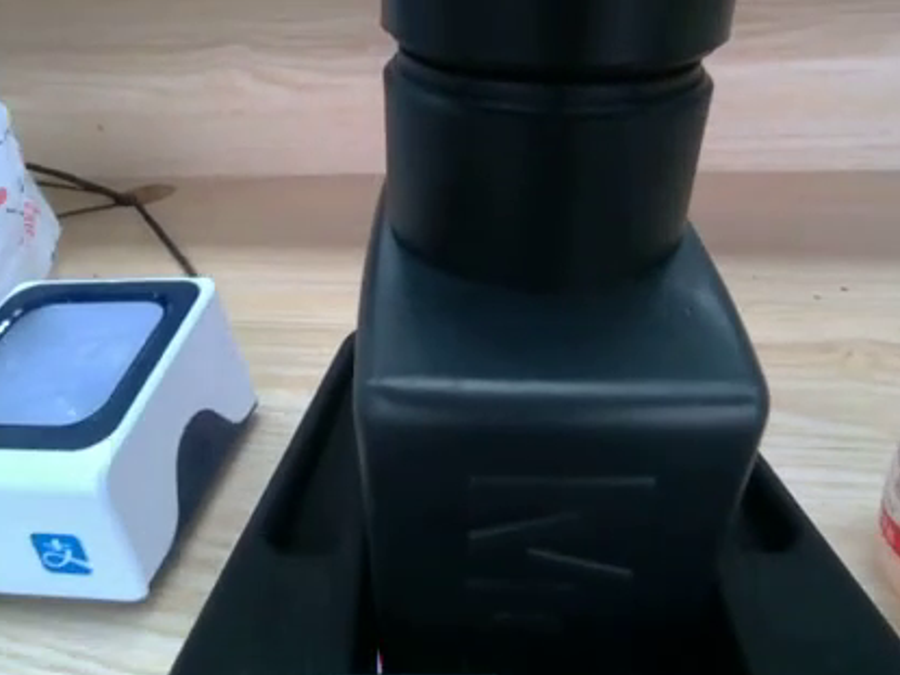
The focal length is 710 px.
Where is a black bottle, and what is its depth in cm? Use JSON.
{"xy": [560, 387], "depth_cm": 5.9}
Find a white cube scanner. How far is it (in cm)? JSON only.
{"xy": [35, 474], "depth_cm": 21.7}
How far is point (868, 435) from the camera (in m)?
0.277
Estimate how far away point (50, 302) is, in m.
0.287
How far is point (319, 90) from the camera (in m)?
0.533
